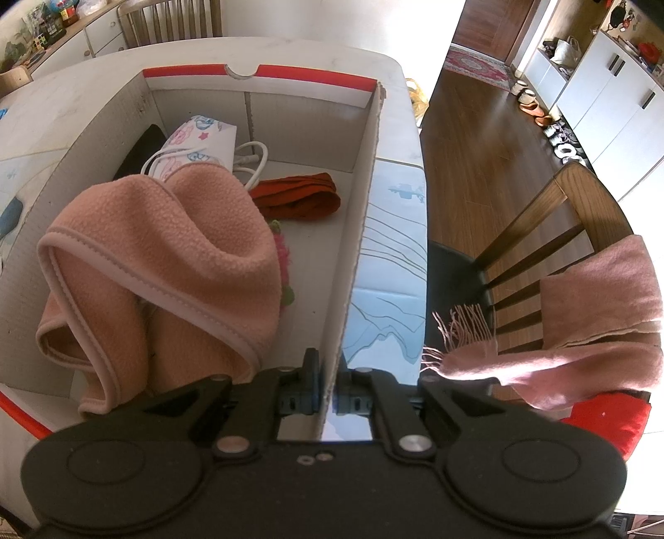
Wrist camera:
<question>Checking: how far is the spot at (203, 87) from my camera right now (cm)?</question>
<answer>around 20.2 centimetres</answer>
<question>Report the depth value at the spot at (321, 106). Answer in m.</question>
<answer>around 0.213 metres</answer>
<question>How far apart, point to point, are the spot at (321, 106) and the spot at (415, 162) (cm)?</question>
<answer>around 13.2 centimetres</answer>
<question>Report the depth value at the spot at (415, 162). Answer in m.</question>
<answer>around 0.301 metres</answer>
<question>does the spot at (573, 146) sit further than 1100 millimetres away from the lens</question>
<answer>yes</answer>
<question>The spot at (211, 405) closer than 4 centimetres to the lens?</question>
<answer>no</answer>
